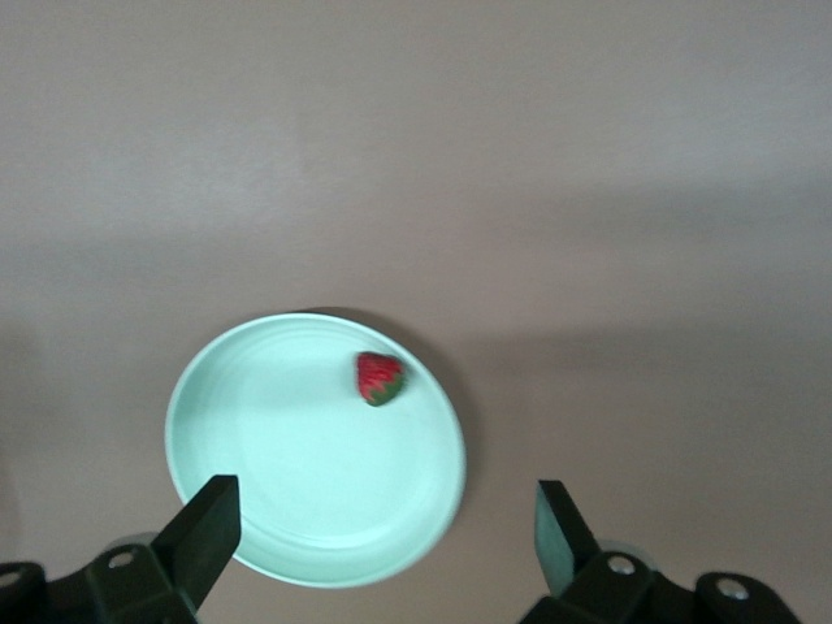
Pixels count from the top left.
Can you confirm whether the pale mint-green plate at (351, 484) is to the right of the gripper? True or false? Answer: false
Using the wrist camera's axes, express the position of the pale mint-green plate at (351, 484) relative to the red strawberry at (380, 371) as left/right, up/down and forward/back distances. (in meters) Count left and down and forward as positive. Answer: (0.024, 0.085, 0.044)
